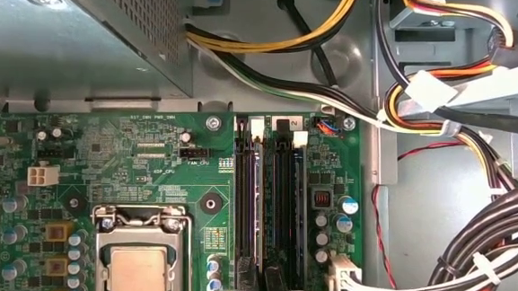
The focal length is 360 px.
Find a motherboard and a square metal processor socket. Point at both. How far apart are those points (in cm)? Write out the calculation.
Motherboard: pixel (92, 217), depth ≈ 19.1 cm
Square metal processor socket: pixel (137, 268), depth ≈ 18.5 cm
Gap across the image ≈ 3.6 cm
Depth gap = 19.1 - 18.5 = 0.6 cm
Straight-line distance = sqrt(gap across the image^2 + depth gap^2) = sqrt(3.6^2 + 0.6^2) = 3.6 cm
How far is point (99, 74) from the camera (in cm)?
13.7
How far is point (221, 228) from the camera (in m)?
0.189
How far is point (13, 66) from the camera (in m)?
0.124
